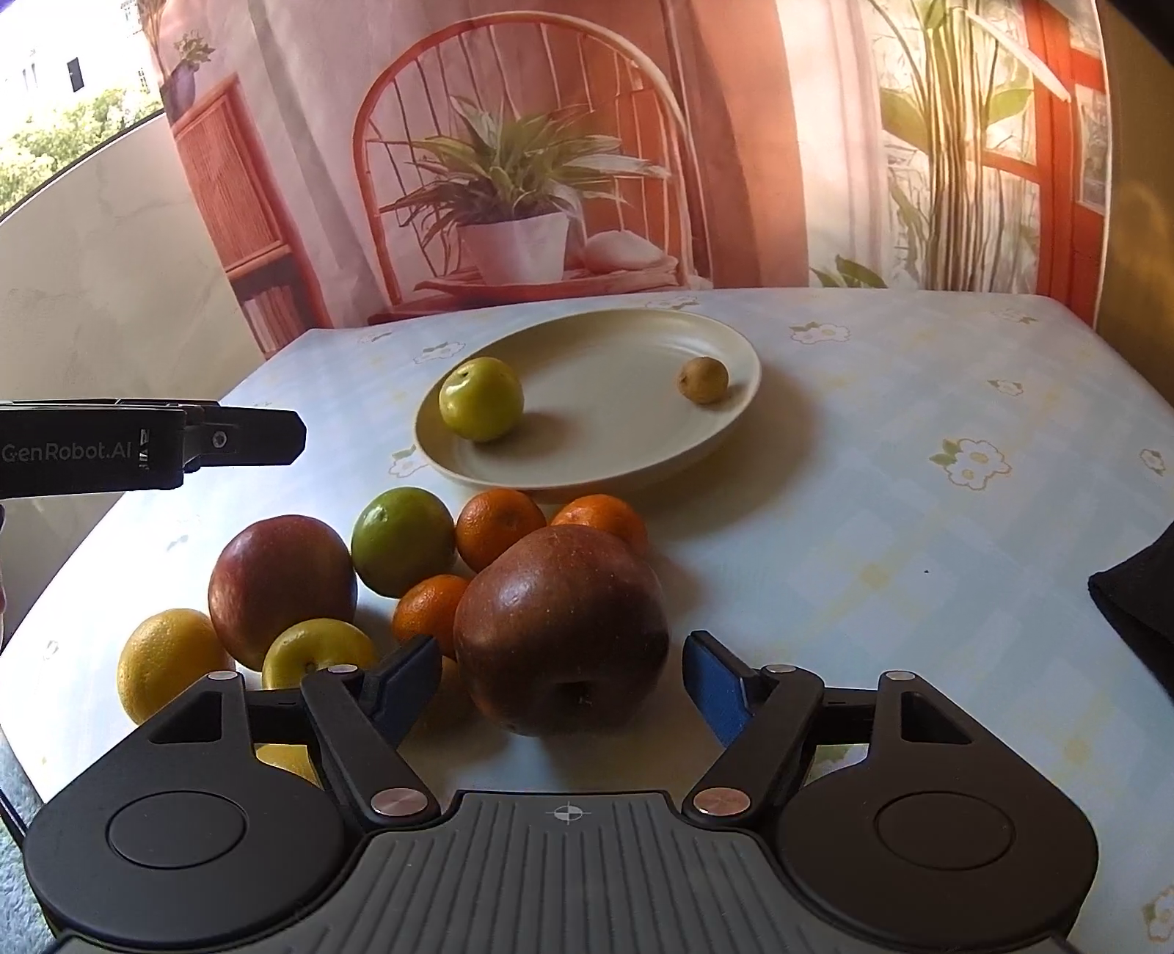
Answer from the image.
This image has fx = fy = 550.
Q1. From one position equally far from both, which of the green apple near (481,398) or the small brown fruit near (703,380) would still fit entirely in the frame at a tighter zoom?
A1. the small brown fruit

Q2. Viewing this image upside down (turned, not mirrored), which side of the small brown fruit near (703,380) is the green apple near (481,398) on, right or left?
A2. right

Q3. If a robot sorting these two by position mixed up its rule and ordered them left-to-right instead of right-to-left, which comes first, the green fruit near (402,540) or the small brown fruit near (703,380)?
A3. the green fruit

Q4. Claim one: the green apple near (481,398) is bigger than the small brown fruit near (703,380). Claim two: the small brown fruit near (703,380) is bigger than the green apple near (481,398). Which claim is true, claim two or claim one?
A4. claim one

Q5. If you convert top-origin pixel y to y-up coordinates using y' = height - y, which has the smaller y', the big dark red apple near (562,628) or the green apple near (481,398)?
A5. the big dark red apple

